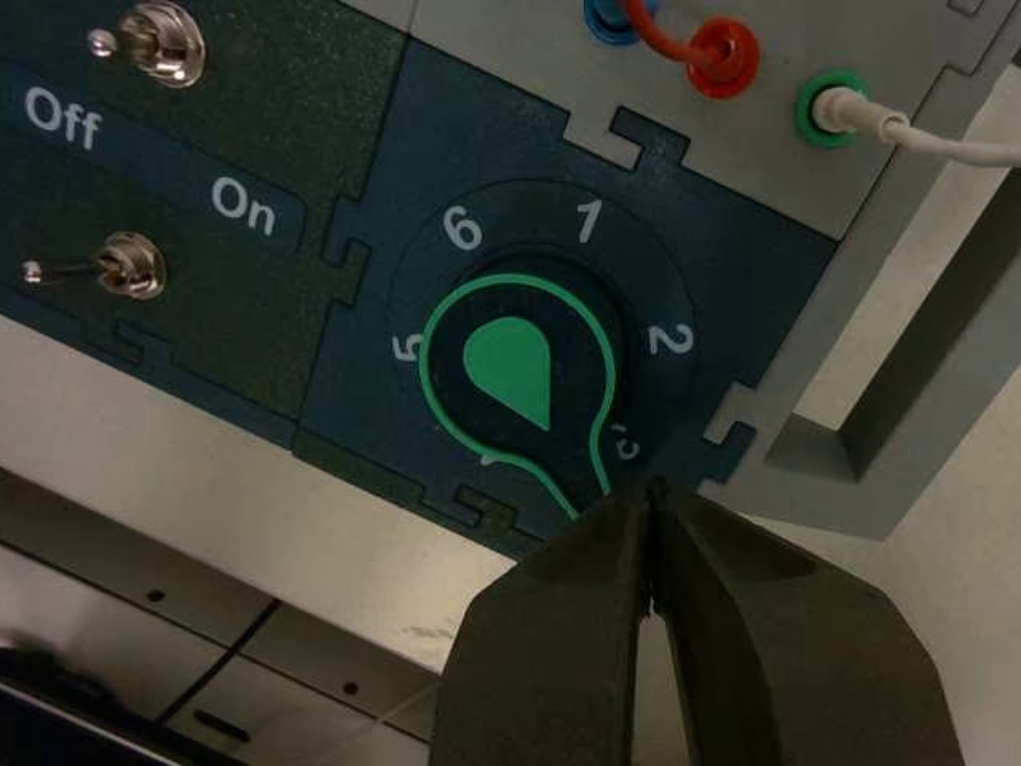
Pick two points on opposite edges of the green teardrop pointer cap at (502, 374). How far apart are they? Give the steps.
True size ≈ 1.7 cm
Opposite edges: (466, 374), (551, 374)
Size in the image = 551 - 466 = 85 px
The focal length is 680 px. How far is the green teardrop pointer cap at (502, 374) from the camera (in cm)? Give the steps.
Distance from the camera = focal length * true size / size in the image = 680 * 1.7 / 85 = 13.6 cm
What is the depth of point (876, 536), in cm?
16.4
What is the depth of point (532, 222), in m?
0.148
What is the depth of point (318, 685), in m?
0.464
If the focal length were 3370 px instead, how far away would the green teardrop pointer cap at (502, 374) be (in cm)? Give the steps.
Distance from the camera = focal length * true size / size in the image = 3370 * 1.7 / 85 = 67.4 cm
